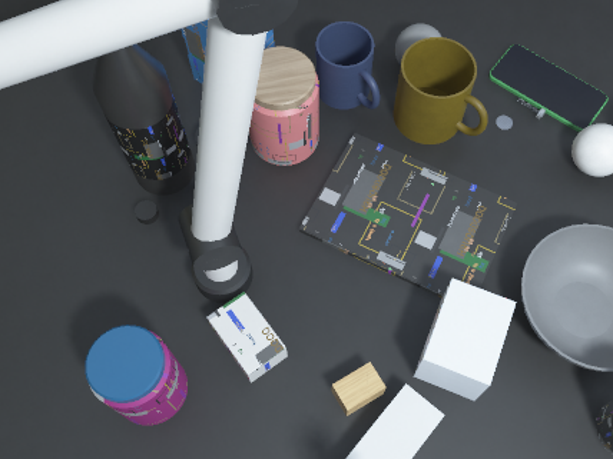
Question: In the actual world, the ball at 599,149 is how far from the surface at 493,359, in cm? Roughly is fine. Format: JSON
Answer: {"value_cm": 31}

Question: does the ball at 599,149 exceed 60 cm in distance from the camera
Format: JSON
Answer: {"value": true}

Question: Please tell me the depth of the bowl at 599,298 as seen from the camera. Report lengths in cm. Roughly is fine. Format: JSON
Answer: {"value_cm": 82}

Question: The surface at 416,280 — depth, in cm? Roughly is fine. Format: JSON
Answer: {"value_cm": 82}

